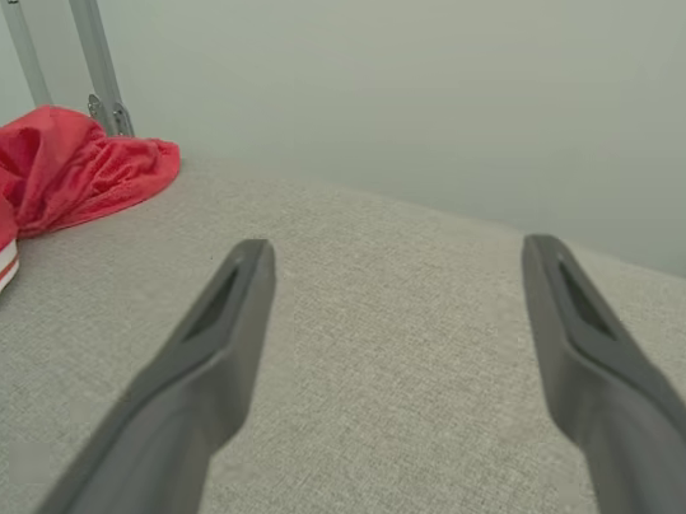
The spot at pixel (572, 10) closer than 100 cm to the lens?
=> yes
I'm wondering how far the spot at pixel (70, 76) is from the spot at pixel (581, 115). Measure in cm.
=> 81.6 cm
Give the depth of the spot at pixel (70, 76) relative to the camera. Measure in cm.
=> 102.9 cm
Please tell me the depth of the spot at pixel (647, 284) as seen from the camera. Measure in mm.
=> 374 mm
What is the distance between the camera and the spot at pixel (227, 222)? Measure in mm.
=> 448 mm
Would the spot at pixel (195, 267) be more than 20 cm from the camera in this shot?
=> yes
